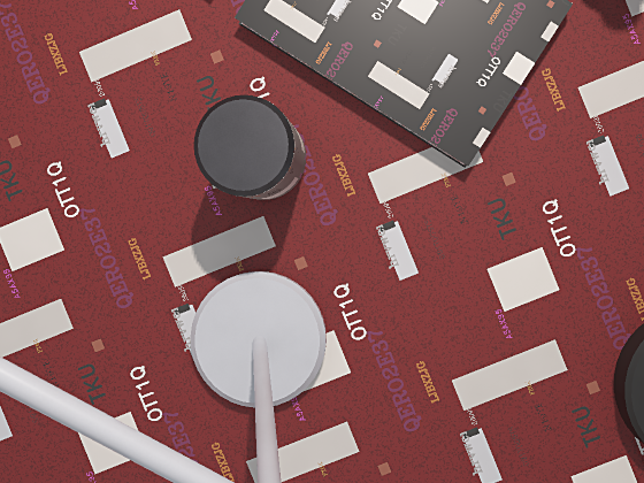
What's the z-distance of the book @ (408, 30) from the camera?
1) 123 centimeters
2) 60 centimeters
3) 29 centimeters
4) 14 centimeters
2
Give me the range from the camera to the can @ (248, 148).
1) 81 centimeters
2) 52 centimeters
2
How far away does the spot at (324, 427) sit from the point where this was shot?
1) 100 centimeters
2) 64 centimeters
2
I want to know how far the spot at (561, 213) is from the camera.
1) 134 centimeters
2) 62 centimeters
2
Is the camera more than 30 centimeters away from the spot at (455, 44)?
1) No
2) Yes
2
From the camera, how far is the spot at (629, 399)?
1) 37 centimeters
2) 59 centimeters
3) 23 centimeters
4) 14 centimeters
2
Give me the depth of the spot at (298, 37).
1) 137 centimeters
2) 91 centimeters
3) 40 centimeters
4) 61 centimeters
4
